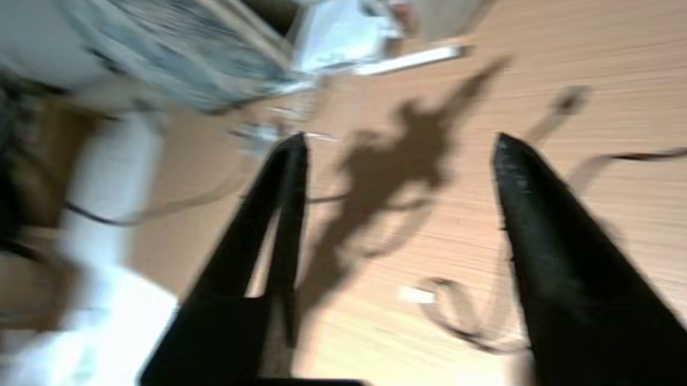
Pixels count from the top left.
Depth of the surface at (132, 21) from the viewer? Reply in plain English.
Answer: The distance from the camera to the surface at (132, 21) is 76.5 centimetres.
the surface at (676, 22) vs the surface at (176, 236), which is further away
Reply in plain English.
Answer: Between the surface at (676, 22) and the surface at (176, 236), the one lying at greater depth is the surface at (176, 236).
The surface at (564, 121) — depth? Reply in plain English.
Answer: The surface at (564, 121) sits 44.9 centimetres from the camera.
